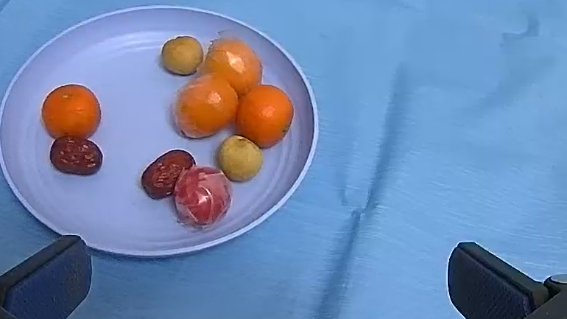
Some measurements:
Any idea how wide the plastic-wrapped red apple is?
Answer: around 0.032 m
